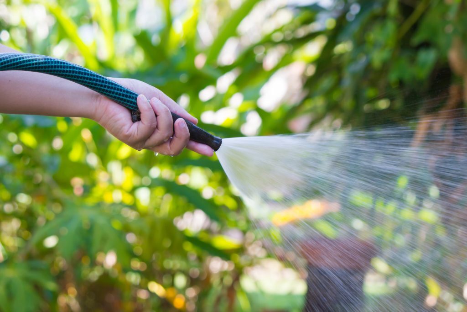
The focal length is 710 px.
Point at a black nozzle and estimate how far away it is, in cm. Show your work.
Pixel: (193, 130)
Edge pixels: (133, 111), (221, 142)
Size in pixels = √((221 - 133)² + (142 - 111)²) = 93 px
True size ≈ 12.5 cm
Distance from the camera = focal length × true size / size in pixels = 710 × 12.5 / 93 = 95.4 cm
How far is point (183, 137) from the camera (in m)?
0.92
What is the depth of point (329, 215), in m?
1.30
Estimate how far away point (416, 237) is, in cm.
122.4
